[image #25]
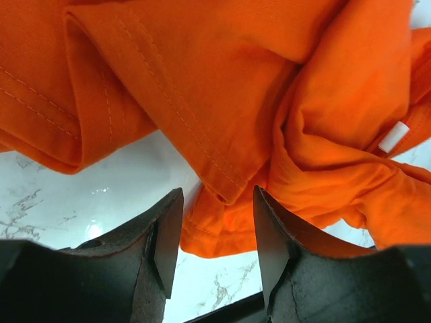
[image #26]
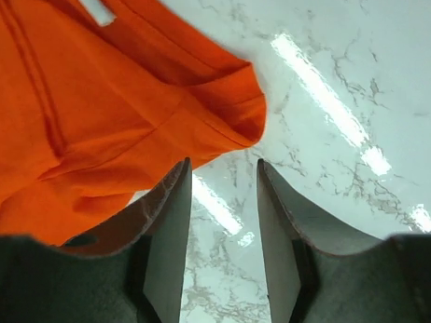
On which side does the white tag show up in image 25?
right

